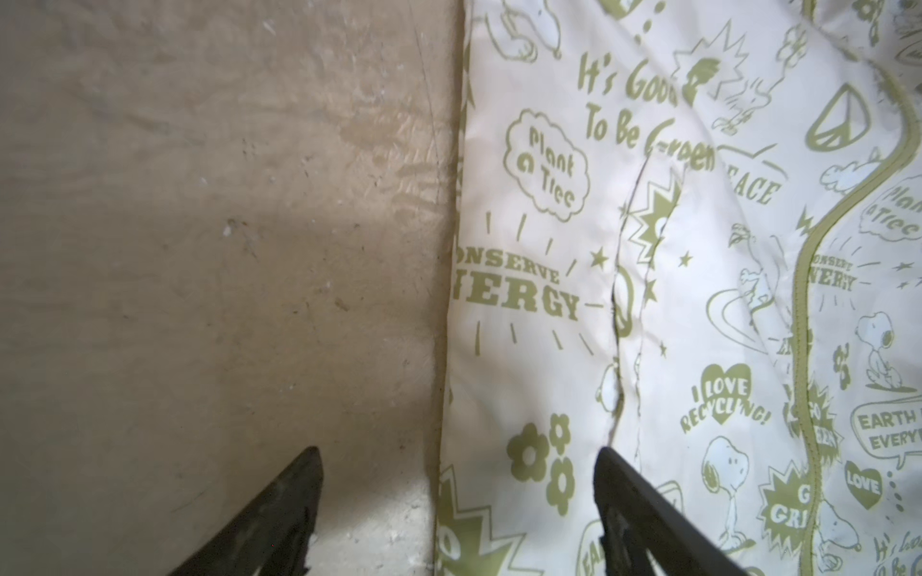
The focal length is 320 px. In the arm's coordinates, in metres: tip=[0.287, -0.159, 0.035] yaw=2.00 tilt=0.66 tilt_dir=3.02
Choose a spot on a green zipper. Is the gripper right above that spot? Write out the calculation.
Green zipper: pixel (802, 365)
Spot straight below the gripper: (450, 457)
Gap right in the picture ≈ 0.226 m
Gap up in the picture ≈ 0.013 m
Picture right, in the arm's axes = (cos(yaw), sin(yaw)) = (cos(2.00), sin(2.00)) = (-0.416, 0.909)
Picture up, in the arm's axes = (-sin(yaw), cos(yaw)) = (-0.909, -0.416)
Move = gap right × picture right + gap up × picture up = 0.226 × (-0.416, 0.909) + 0.013 × (-0.909, -0.416) = (-0.106, 0.200) m
Goal = tip + move = (0.287, -0.159) + (-0.106, 0.200) = (0.181, 0.041) m
Length of the move = √((-0.106)² + 0.200²) = 0.226 m
Lined up (within 0.02 m)? 0.226 ≥ 0.02, so no
